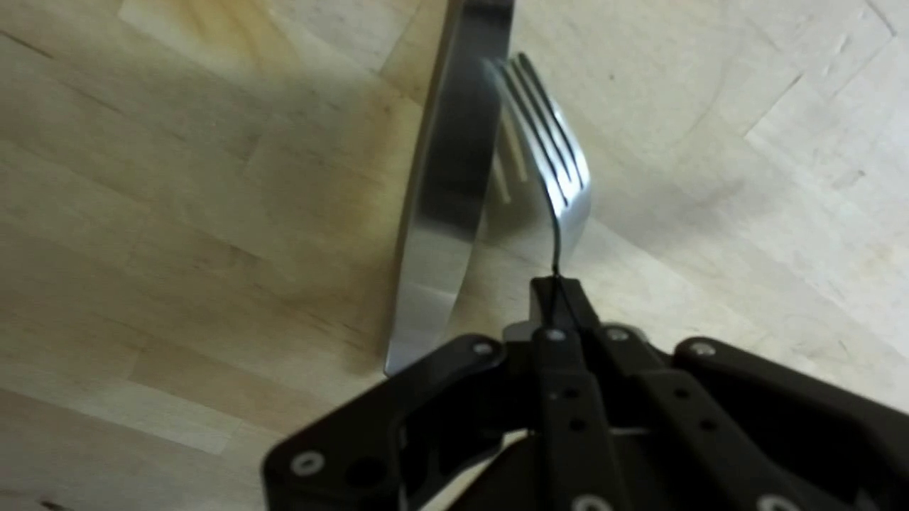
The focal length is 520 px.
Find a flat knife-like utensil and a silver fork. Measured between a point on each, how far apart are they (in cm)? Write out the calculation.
Flat knife-like utensil: at (447, 184), depth: about 15.9 cm
Silver fork: at (562, 156), depth: about 15.2 cm
Gap across the image: about 3.4 cm
Depth gap = 15.9 - 15.2 = 0.7 cm
Straight-line distance = sqrt(gap across the image^2 + depth gap^2) = sqrt(3.4^2 + 0.7^2) = 3.5 cm
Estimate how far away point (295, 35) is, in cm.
13.7
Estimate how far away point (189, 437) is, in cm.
20.5
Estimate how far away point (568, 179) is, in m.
0.154
